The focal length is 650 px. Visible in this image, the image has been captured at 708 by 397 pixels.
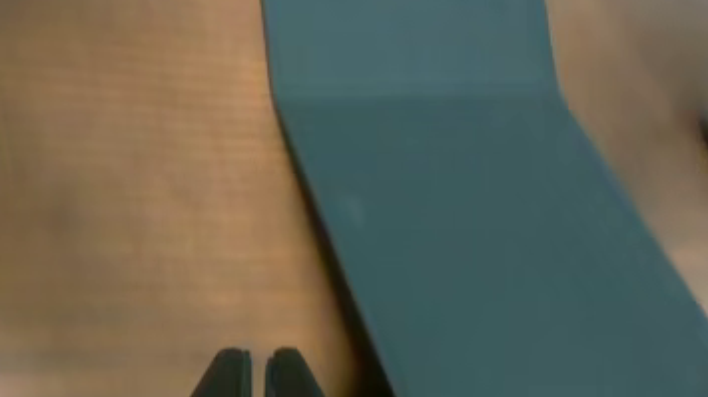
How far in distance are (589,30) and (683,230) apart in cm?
15.4

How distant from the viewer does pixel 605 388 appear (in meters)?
0.286

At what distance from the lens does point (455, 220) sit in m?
0.297

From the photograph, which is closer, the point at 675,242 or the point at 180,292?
the point at 180,292

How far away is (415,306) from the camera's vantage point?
260mm

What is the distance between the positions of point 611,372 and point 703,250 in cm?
24.4

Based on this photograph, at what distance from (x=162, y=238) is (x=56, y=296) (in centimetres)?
4.5

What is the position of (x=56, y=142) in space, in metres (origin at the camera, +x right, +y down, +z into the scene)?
(-0.107, -0.020, 0.221)

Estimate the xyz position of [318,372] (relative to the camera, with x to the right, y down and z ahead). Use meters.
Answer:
(-0.017, 0.074, 0.286)

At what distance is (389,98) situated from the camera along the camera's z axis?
32.0 cm

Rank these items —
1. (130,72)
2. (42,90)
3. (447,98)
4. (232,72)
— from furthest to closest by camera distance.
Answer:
(447,98) > (232,72) > (130,72) > (42,90)

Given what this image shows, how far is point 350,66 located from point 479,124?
0.081m

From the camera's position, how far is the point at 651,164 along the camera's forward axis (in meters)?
0.462

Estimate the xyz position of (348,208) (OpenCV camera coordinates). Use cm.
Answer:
(-0.3, 0.4, 26.9)

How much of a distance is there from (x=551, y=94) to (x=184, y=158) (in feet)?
0.784

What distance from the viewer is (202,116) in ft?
0.846

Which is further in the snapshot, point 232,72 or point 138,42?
point 232,72

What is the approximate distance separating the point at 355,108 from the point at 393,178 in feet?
0.126

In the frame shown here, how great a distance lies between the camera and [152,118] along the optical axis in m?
0.244

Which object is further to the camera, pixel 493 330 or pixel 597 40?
pixel 597 40

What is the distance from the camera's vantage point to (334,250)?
0.256 metres

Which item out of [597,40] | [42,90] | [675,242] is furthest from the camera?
[675,242]

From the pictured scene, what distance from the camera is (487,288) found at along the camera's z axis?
0.285 meters
